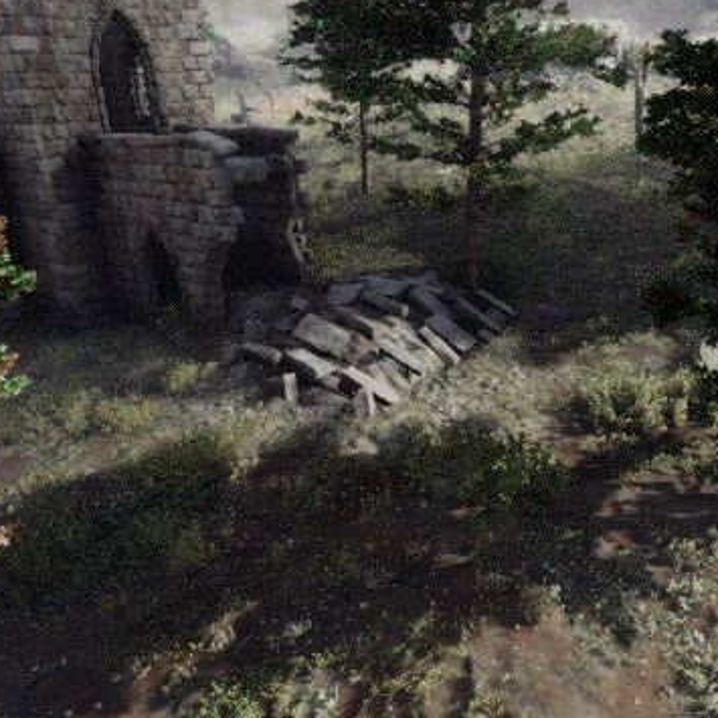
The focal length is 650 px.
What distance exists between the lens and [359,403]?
41.2 ft

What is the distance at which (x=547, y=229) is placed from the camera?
19795mm

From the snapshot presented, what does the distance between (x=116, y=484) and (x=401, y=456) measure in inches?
209

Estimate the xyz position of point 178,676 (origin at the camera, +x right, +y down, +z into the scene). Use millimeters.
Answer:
(-2211, 3938, 8135)

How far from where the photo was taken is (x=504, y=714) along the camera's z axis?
703 cm

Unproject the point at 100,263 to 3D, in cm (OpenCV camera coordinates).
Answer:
(-756, -279, 1950)

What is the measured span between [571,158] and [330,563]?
2259 cm

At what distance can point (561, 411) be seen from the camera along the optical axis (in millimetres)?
11894

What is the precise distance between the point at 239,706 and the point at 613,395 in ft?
26.3

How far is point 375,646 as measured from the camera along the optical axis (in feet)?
26.8

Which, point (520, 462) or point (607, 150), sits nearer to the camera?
point (520, 462)

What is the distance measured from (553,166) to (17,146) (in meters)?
18.2

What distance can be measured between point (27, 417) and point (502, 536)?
35.2 feet

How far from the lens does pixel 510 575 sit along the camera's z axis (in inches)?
338

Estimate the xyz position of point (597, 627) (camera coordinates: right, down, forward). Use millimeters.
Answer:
(2910, 3266, 7694)

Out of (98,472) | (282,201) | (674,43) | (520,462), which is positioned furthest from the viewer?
(282,201)

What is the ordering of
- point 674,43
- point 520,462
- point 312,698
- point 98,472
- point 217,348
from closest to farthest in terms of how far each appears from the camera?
point 674,43
point 312,698
point 520,462
point 98,472
point 217,348

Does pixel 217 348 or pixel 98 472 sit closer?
pixel 98 472

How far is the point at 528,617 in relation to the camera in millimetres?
7817

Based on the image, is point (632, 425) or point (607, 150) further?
point (607, 150)

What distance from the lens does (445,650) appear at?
7.83 metres

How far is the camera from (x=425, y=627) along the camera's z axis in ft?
26.9

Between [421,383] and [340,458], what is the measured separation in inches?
108
